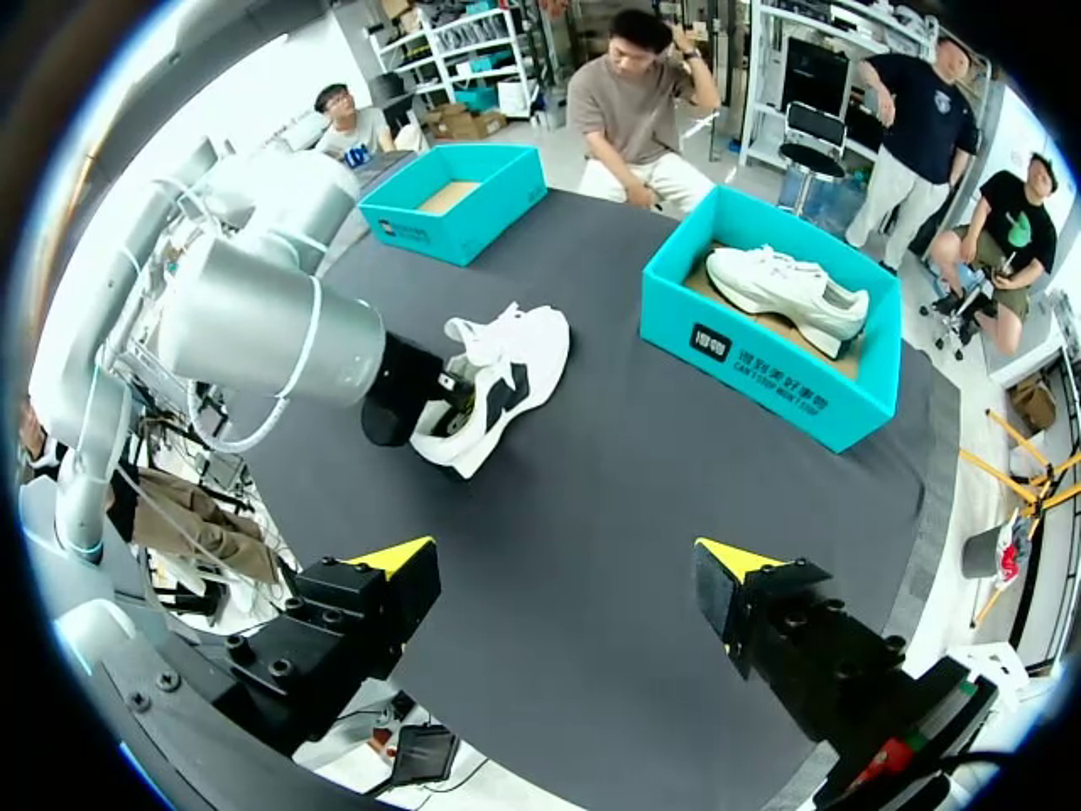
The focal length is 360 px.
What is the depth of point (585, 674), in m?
0.36
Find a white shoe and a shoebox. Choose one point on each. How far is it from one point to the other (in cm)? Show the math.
White shoe: pixel (512, 362), depth ≈ 47.0 cm
Shoebox: pixel (838, 401), depth ≈ 34.9 cm
Gap across the image ≈ 41.6 cm
Depth gap = 47.0 − 34.9 = 12.1 cm
Straight-line distance = √(gap across the image² + depth gap²) = √(41.6² + 12.1²) = 43.3 cm
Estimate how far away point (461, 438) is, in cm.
43.5
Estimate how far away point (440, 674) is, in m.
0.38
